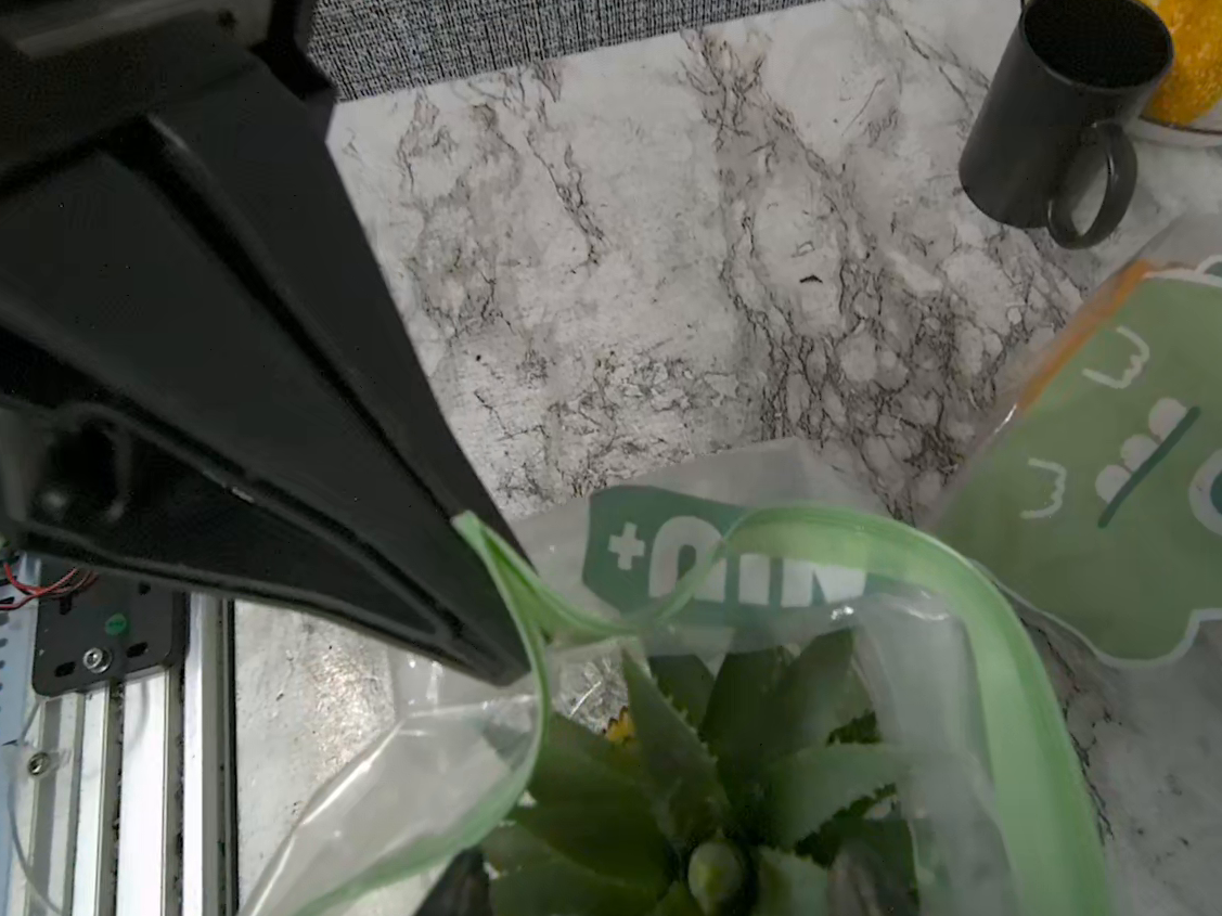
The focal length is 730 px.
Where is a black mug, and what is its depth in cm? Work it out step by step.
Pixel: (1090, 48)
Edges: (991, 80), (1124, 131)
Size in the image = √((1124 − 991)² + (131 − 80)²) = 142 px
True size ≈ 7.9 cm
Distance = focal length × true size / size in the image = 730 × 7.9 / 142 = 40.6 cm
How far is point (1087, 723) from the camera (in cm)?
35.6
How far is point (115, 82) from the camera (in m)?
0.083
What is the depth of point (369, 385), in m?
0.095
